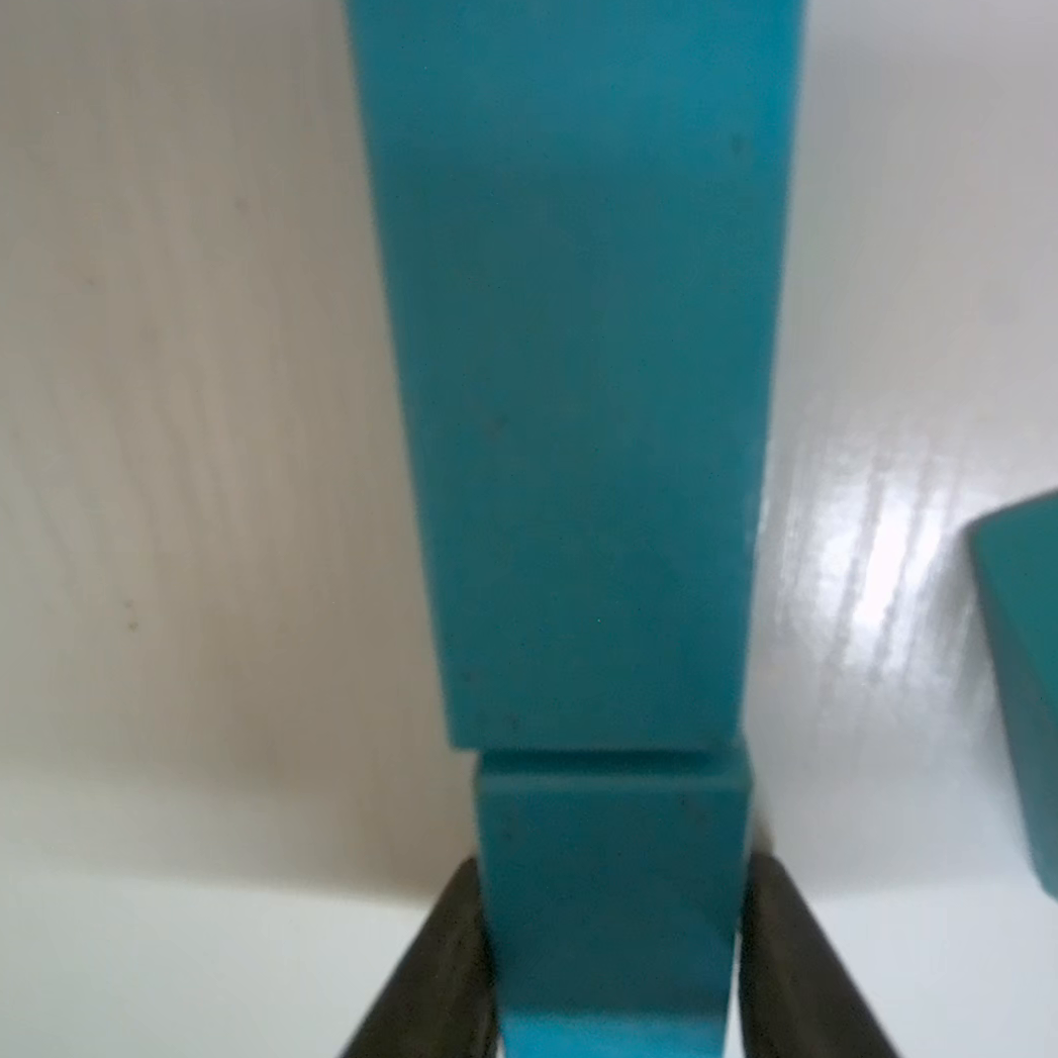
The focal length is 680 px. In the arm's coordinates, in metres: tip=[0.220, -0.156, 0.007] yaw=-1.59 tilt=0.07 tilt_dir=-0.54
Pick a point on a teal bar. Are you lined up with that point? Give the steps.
Teal bar: at (586, 508)
Going straight down, the gripper lands at: (622, 892)
Gap right in the picture ≈ -0.003 m
Gap up in the picture ≈ 0.062 m
Picture right, in the arm's axes = (cos(yaw), sin(yaw)) = (cos(-1.59), sin(-1.59)) = (-0.019, -1.000)
Picture up, in the arm's axes = (-sin(yaw), cos(yaw)) = (1.000, -0.019)
Move = gap right × picture right + gap up × picture up = -0.003 × (-0.019, -1.000) + 0.062 × (1.000, -0.019) = (0.062, 0.002) m
Target = tip + move = (0.220, -0.156) + (0.062, 0.002) = (0.282, -0.154) m
Distance to move = √(0.062² + 0.002²) = 0.062 m
Lined up (within 0.02 m)? 0.062 ≥ 0.02, so no
